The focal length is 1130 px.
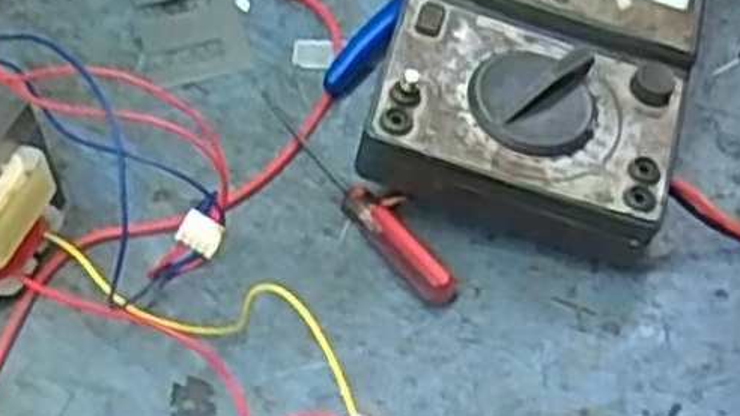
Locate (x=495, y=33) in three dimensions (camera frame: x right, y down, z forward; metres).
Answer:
(0.047, -0.065, 0.422)

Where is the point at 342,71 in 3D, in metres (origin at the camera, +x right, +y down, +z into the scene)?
(-0.011, -0.056, 0.463)

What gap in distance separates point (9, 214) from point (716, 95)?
0.933 feet

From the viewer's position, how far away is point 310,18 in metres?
0.498

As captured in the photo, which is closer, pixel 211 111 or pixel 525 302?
pixel 525 302

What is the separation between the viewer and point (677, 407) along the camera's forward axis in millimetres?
379

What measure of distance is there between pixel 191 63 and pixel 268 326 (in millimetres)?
140

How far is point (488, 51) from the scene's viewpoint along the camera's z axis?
41.6cm

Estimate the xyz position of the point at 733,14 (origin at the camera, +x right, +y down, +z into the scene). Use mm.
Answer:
(162, -87, 503)

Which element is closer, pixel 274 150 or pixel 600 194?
pixel 600 194

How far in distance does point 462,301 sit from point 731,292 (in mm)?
98

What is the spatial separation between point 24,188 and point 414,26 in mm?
151

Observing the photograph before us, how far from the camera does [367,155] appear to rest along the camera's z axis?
0.395 m

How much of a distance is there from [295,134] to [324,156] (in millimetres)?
15

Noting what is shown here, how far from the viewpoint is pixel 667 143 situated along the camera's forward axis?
0.407 m

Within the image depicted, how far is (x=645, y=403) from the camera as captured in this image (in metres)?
0.381

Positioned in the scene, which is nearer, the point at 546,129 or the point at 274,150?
the point at 546,129

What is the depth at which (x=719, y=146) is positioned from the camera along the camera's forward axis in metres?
0.456

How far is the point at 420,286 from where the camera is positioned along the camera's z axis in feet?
1.328

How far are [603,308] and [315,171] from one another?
0.124 metres

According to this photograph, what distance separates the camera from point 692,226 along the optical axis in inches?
16.71
